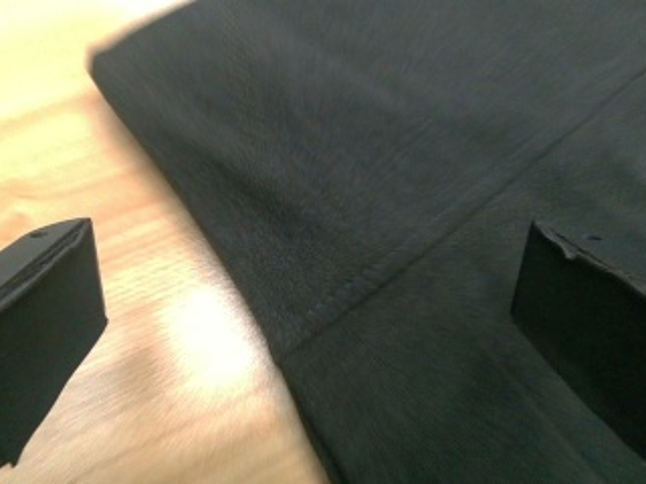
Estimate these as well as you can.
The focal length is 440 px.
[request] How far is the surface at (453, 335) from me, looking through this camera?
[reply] Its depth is about 12.4 cm.
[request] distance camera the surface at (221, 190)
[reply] I'd say 13.2 cm.
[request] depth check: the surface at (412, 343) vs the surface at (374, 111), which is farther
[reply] Looks like the surface at (374, 111).
